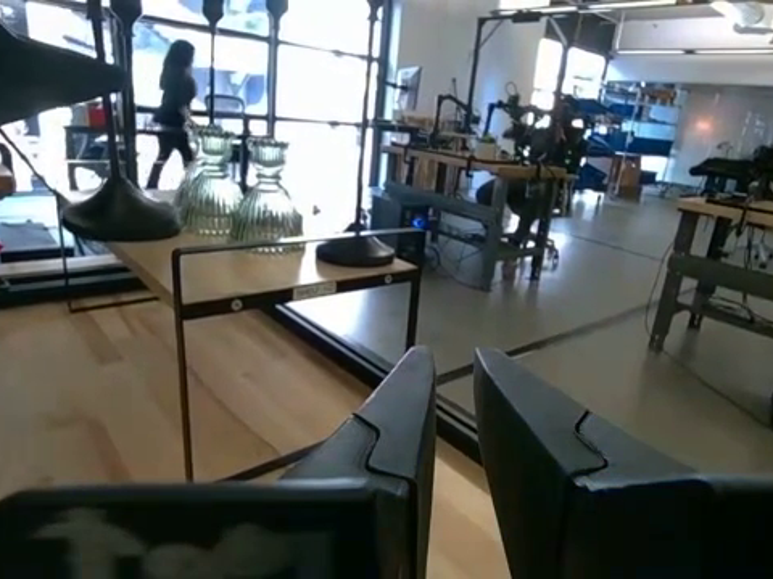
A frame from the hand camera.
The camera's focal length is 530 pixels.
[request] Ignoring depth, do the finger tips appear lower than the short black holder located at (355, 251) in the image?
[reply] yes
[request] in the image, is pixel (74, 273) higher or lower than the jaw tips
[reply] higher
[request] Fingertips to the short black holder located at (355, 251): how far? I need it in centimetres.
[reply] 33.2
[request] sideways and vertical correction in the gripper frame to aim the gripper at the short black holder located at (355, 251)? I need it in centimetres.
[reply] 6.0 left; 7.0 down
